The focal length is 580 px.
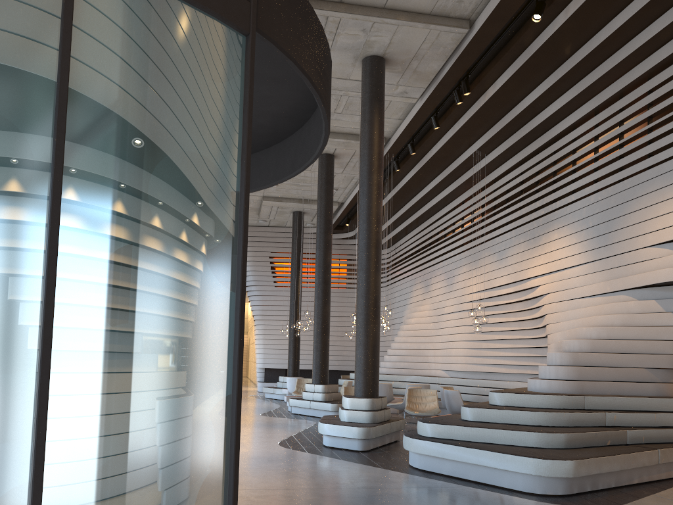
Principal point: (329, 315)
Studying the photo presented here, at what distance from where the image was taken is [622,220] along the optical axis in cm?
828

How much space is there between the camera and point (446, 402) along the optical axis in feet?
36.4

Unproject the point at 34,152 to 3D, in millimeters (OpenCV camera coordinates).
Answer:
(-803, -443, 1576)

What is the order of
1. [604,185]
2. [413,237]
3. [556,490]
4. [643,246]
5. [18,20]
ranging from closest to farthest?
[18,20] < [556,490] < [643,246] < [604,185] < [413,237]

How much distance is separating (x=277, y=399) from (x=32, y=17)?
55.0 feet

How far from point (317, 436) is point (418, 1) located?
21.7ft

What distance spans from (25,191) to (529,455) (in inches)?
208

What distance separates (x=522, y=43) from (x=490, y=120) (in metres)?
2.28

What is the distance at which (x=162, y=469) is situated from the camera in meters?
1.75

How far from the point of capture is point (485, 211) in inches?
514

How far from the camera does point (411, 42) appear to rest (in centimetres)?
864

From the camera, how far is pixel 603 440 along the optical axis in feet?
21.1

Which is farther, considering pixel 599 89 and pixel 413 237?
pixel 413 237

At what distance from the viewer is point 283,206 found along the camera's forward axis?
714 inches

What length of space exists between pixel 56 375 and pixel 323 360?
1148 cm

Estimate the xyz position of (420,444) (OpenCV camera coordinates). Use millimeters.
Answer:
(1050, 1492, 6673)

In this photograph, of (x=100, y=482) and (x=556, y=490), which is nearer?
(x=100, y=482)

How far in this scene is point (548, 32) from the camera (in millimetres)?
8000

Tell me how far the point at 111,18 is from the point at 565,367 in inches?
273

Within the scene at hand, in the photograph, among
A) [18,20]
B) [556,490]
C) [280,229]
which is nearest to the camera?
[18,20]

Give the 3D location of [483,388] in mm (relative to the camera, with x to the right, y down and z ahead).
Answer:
(3500, 1664, 13201)

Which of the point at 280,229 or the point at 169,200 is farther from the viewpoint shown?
the point at 280,229

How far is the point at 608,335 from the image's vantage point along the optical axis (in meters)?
7.69
